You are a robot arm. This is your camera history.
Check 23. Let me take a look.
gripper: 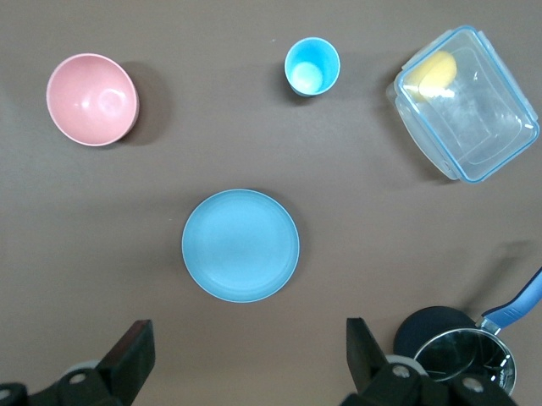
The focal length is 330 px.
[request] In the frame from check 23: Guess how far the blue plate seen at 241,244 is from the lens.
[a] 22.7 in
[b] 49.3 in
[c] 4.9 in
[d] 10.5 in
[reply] [a]
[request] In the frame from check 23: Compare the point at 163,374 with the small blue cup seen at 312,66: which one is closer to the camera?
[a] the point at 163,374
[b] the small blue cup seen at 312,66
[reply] [b]
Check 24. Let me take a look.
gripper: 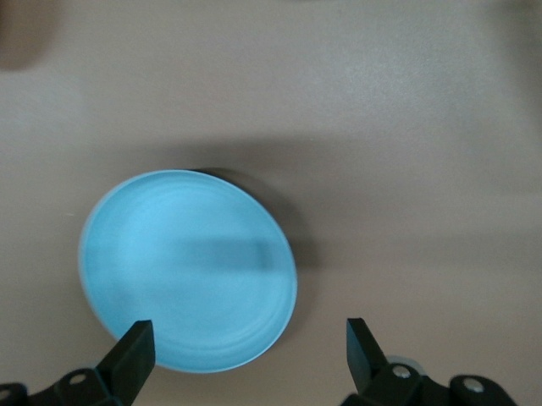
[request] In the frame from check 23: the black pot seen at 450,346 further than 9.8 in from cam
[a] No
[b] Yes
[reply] [b]
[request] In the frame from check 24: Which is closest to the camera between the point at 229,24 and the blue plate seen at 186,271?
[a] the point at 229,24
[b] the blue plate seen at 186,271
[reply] [a]
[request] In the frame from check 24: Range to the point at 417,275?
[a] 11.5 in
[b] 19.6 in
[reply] [a]
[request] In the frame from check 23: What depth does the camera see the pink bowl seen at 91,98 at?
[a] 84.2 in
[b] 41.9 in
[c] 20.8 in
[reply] [c]
